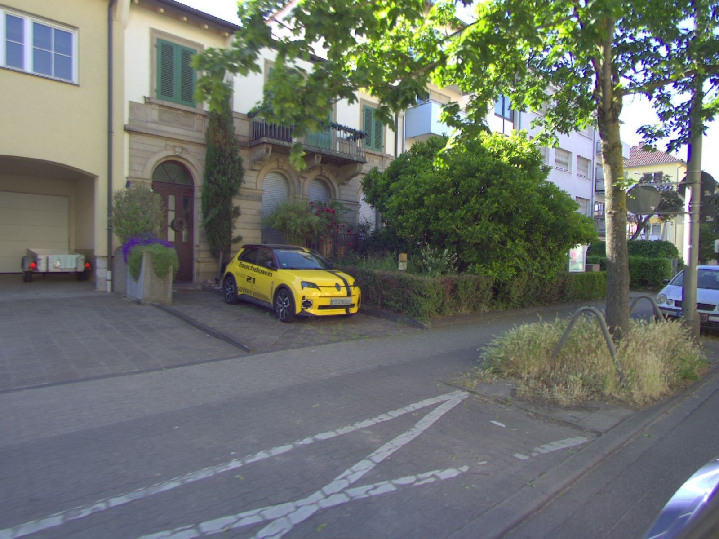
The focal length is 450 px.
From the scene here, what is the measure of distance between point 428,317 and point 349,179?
826cm

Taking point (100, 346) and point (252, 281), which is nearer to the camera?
point (100, 346)

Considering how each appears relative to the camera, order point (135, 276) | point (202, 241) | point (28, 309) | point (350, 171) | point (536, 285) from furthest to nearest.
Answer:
1. point (350, 171)
2. point (202, 241)
3. point (536, 285)
4. point (135, 276)
5. point (28, 309)

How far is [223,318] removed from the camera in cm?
889

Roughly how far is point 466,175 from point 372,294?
12.1ft

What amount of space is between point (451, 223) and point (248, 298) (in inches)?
235

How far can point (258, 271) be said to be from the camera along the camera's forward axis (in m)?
9.85

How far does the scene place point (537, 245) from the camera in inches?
477

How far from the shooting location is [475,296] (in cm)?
1042

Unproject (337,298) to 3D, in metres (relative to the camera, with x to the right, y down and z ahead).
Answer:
(-0.44, 0.56, 8.91)

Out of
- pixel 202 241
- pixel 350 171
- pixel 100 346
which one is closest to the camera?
pixel 100 346

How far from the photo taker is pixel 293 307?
876 cm

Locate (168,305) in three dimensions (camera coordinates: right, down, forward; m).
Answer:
(-4.38, 0.79, 10.03)

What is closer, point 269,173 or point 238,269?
point 238,269

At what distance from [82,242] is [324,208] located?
8318 mm

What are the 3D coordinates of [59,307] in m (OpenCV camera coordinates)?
(-6.14, 0.76, 8.90)

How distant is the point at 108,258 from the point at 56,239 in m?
6.08

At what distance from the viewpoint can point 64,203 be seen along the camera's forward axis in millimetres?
15597

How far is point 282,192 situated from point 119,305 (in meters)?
6.37

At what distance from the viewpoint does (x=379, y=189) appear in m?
13.0

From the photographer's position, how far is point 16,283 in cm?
1216

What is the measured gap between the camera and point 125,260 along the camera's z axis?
9867mm

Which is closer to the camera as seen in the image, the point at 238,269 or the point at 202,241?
the point at 238,269
